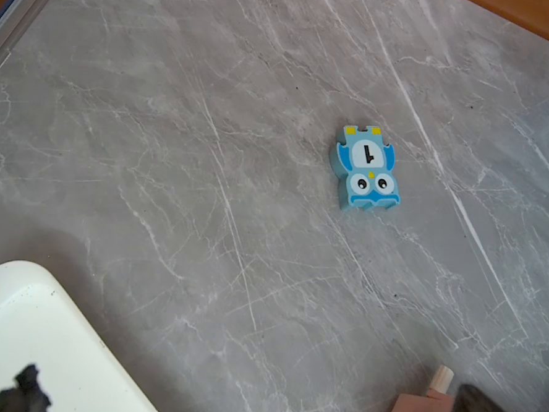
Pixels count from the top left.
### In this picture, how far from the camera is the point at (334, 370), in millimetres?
327 mm

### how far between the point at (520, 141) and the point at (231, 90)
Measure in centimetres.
30.1 cm

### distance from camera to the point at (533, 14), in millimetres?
499 mm

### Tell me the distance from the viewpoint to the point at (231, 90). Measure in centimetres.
37.1 cm

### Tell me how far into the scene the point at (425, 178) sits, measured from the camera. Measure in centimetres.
39.5 cm

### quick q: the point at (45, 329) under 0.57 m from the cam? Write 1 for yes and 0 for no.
1

